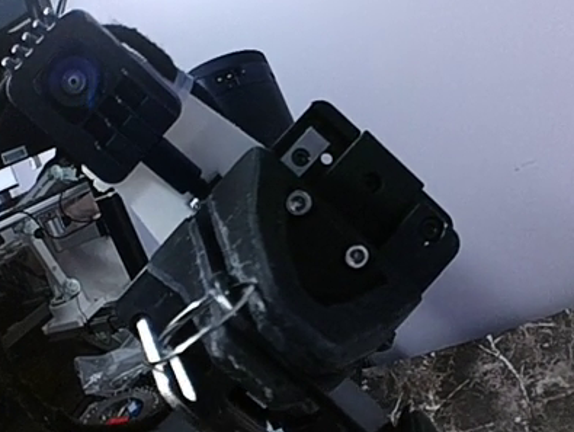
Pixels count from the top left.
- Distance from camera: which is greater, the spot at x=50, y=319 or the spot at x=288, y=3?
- The spot at x=50, y=319.
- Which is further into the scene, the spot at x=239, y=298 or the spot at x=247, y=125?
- The spot at x=247, y=125.
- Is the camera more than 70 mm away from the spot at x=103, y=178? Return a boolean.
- True
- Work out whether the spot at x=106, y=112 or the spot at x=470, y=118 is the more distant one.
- The spot at x=470, y=118.
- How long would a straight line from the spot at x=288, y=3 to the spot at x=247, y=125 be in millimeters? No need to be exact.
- 467 mm.
